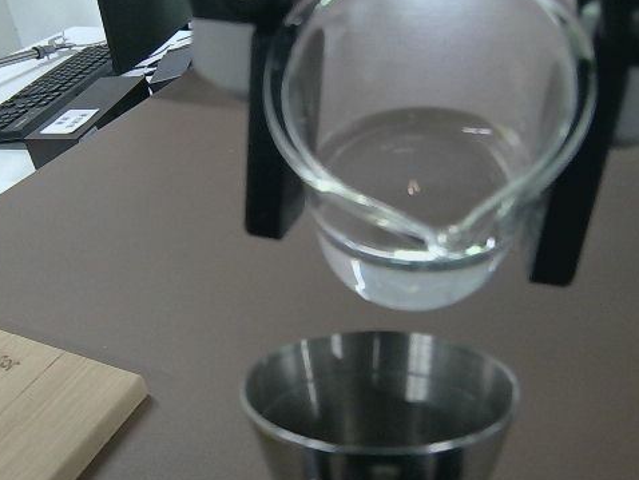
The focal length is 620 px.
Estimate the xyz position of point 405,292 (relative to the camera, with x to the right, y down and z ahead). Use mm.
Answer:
(15, 9, 107)

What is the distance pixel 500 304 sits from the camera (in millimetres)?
433

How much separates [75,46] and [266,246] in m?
1.091

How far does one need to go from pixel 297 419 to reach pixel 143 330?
276mm

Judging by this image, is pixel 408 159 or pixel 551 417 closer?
pixel 408 159

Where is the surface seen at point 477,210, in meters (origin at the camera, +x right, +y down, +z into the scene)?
(0.025, -0.005, 0.097)

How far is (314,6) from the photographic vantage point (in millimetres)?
101

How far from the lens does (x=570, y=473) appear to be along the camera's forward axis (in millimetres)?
320

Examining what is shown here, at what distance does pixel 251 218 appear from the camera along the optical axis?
4.62 inches

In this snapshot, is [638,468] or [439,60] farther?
[638,468]

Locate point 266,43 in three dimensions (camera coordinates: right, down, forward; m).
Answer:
(-0.009, -0.032, 0.102)

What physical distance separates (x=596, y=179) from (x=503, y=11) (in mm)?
30

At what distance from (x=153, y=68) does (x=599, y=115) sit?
1.085 metres

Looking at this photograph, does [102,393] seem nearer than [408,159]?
No

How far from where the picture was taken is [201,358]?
41.4cm

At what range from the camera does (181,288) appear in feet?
1.573

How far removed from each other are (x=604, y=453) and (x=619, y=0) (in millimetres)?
302

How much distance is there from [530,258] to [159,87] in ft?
3.285

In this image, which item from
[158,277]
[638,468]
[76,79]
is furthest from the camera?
[76,79]

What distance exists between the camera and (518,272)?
1.508ft

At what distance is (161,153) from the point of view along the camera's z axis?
68.1cm

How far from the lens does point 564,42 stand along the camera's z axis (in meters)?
0.094

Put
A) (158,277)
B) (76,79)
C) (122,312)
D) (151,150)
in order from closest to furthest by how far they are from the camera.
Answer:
(122,312)
(158,277)
(151,150)
(76,79)
